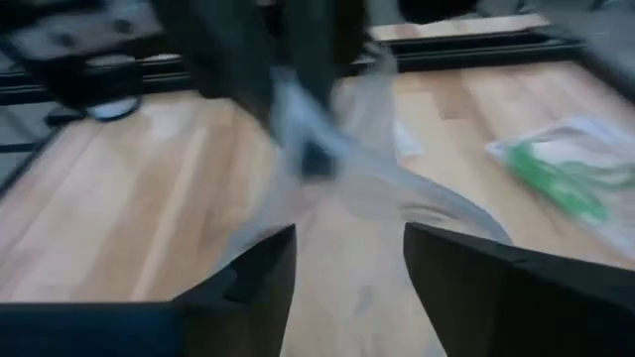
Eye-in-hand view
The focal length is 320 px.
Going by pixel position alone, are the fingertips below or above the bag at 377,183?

below

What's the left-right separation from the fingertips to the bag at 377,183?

right 4.8 cm

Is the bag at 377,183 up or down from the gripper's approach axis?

down

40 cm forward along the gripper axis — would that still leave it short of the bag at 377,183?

nope

